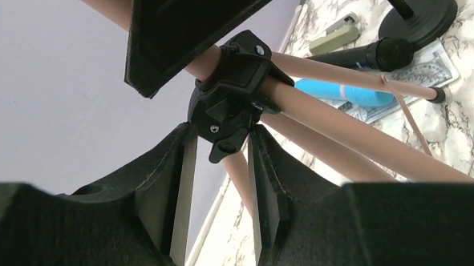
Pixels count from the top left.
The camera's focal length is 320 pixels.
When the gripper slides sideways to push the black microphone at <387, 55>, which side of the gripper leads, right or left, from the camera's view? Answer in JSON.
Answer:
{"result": "right"}
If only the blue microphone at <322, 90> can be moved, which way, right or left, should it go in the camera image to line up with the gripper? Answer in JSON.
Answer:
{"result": "left"}
